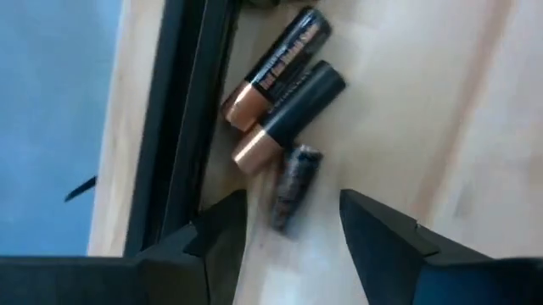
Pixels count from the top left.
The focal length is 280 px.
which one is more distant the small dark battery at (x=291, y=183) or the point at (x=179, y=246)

small dark battery at (x=291, y=183)

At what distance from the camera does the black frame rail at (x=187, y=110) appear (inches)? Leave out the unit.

3.8

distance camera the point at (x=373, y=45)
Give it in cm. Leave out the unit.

10.3

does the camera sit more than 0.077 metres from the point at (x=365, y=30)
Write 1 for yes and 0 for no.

1

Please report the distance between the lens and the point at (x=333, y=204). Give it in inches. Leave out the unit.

4.5

